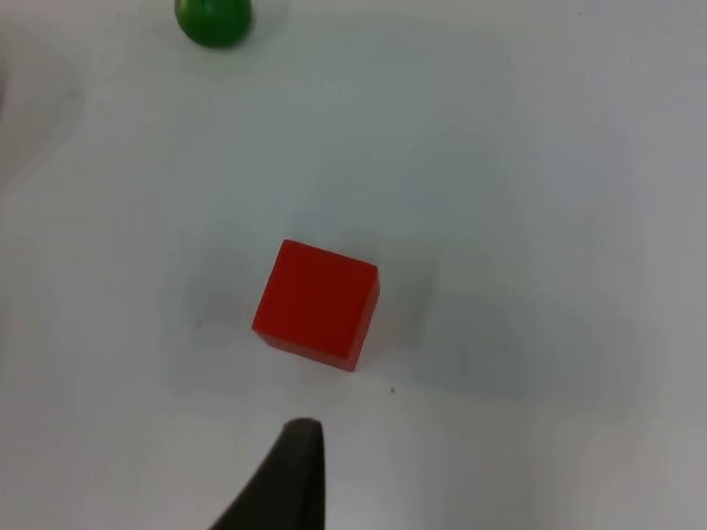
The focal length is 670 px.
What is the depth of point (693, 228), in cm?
37.6
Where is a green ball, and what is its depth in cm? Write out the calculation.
Position in the image: (213, 20)
Edges: (179, 24), (251, 24)
Apparent span = 251 - 179 = 72 px
Actual span ≈ 4.2 cm
Distance = focal length · actual span / apparent span = 670 · 4.2 / 72 = 39.1 cm
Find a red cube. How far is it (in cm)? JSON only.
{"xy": [315, 304], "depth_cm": 32.2}
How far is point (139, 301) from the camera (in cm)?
38.0
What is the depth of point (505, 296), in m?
0.37
